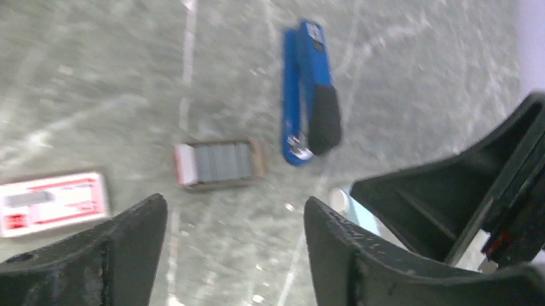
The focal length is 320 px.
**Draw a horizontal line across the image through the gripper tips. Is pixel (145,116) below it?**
no

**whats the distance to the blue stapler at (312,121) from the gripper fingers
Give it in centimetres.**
about 17.5 centimetres

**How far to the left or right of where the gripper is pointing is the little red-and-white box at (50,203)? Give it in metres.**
0.137 metres left

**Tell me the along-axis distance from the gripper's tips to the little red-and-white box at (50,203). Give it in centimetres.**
about 4.2 centimetres

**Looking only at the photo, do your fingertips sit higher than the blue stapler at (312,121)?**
no

